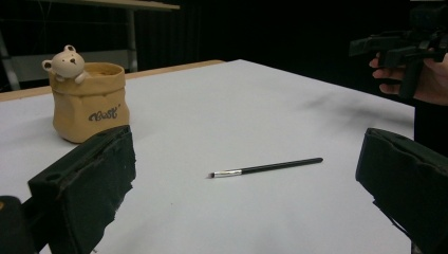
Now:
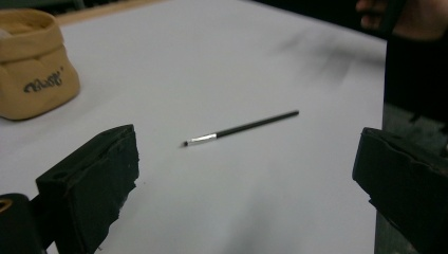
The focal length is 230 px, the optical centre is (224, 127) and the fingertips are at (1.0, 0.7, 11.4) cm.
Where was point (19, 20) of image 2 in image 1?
[97, 70]
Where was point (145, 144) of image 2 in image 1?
[176, 172]
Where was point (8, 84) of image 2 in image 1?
[80, 112]
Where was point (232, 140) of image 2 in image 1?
[256, 177]
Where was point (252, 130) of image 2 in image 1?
[275, 171]
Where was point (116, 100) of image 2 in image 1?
[157, 135]
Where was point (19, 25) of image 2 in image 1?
[96, 73]
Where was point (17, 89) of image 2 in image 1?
[84, 117]
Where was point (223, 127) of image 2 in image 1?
[248, 165]
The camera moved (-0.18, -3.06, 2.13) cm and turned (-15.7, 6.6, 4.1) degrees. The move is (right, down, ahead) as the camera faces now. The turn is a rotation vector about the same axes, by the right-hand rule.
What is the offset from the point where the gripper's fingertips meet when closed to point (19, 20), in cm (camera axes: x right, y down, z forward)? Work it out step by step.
In image 1: (97, 70)
Lens distortion: small
Corrected for the turn = (97, 70) rotated by (15.7, -6.6, -4.1) degrees = (35, 1)
Disparity in y = 1 − 20 = -19 px
Pixels from centre = 1 − 127 = -126 px
Depth = (focal length × move down − pixels from centre × move ahead) ÷ disparity = (230 × (-3.06) − (-126) × 2.13) ÷ (-19) = (-703.8 − (-268.38)) ÷ (-19) = -435.42 ÷ (-19) = 22.9 cm
Right of the camera = (x − centre x) × depth ÷ focal length = (19 − 224) × 22.9 ÷ 230 = -20.4 cm
Down from the camera = (y − centre y) × depth ÷ focal length = (20 − 127) × 22.9 ÷ 230 = -10.7 cm
Offset = (right, down, depth) − fingertips = (-20.4, -10.7, 22.9) − (1.0, 0.7, 11.4) = (-21.4, -11.4, 11.5) cm
Between the fingers? no
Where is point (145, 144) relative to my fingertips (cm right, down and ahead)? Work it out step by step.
In image 1: (176, 172)
Lens distortion: small
Corrected for the turn = (176, 172) rotated by (15.7, -6.6, -4.1) degrees = (150, 113)
Disparity in y = 113 − 144 = -31 px
Pixels from centre = 113 − 127 = -14 px
Depth = (focal length × move down − pixels from centre × move ahead) ÷ disparity = (230 × (-3.06) − (-14) × 2.13) ÷ (-31) = (-703.8 − (-29.82)) ÷ (-31) = -673.98 ÷ (-31) = 21.7 cm
Right of the camera = (x − centre x) × depth ÷ focal length = (145 − 224) × 21.7 ÷ 230 = -7.5 cm
Down from the camera = (y − centre y) × depth ÷ focal length = (144 − 127) × 21.7 ÷ 230 = 1.6 cm
Offset = (right, down, depth) − fingertips = (-7.5, 1.6, 21.7) − (1.0, 0.7, 11.4) = (-8.5, 0.9, 10.3) cm
Between the fingers? no
